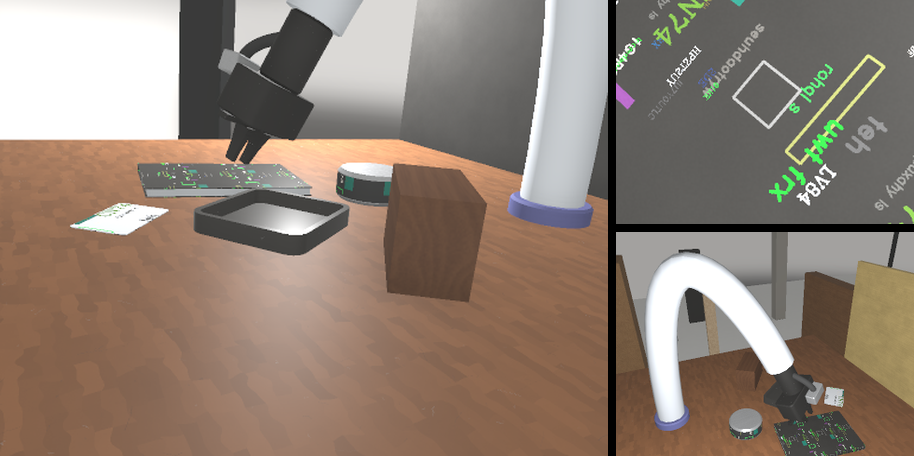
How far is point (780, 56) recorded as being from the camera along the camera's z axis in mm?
116

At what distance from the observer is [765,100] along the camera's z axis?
0.115 meters

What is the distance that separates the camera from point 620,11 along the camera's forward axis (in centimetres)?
12.2

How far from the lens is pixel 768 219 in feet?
0.371

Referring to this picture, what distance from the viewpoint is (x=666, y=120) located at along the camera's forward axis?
11.8 cm

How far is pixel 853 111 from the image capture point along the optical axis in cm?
11.3
